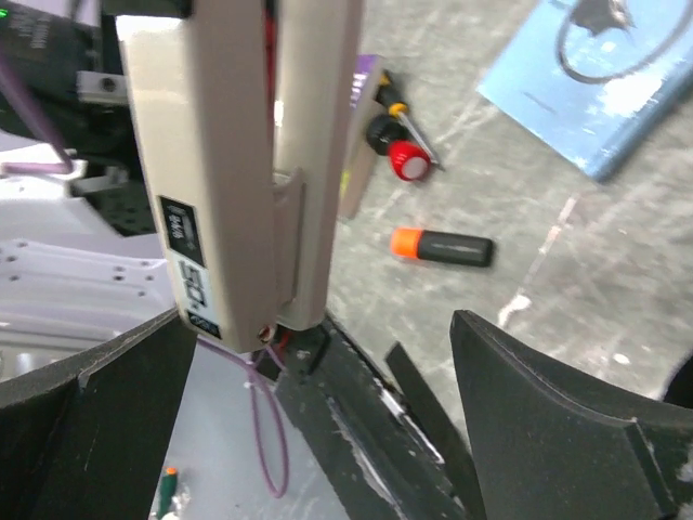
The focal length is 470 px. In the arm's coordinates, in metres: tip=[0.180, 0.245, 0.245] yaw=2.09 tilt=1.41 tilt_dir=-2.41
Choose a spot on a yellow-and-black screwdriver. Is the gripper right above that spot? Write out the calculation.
Yellow-and-black screwdriver: at (390, 98)
Where the gripper would land: (321, 316)
Error right in the picture ≈ -0.164 m, ignoring height (the point only appears right of the landing spot because of the viewpoint)
Error up in the picture ≈ 0.328 m
Picture right, in the arm's axes = (cos(yaw), sin(yaw)) = (cos(2.09), sin(2.09)) = (-0.496, 0.868)
Picture up, in the arm's axes = (-sin(yaw), cos(yaw)) = (-0.868, -0.496)
Move = error right × picture right + error up × picture up = -0.164 × (-0.496, 0.868) + 0.328 × (-0.868, -0.496) = (-0.203, -0.305) m
Goal = tip + move = (0.180, 0.245) + (-0.203, -0.305) = (-0.023, -0.060) m
Length of the move = √((-0.203)² + (-0.305)²) = 0.366 m
Lined up (within 0.02 m)? 0.366 ≥ 0.02, so no
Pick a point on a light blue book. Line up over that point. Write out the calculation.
Light blue book: at (603, 59)
Where the gripper would land: (321, 316)
Error right in the picture ≈ 0.037 m
Error up in the picture ≈ 0.220 m
Picture right, in the arm's axes = (cos(yaw), sin(yaw)) = (cos(2.09), sin(2.09)) = (-0.496, 0.868)
Picture up, in the arm's axes = (-sin(yaw), cos(yaw)) = (-0.868, -0.496)
Move = error right × picture right + error up × picture up = 0.037 × (-0.496, 0.868) + 0.220 × (-0.868, -0.496) = (-0.209, -0.077) m
Goal = tip + move = (0.180, 0.245) + (-0.209, -0.077) = (-0.029, 0.168) m
Length of the move = √((-0.209)² + (-0.077)²) = 0.223 m
Lined up already (within 0.02 m)? 0.223 ≥ 0.02, so no
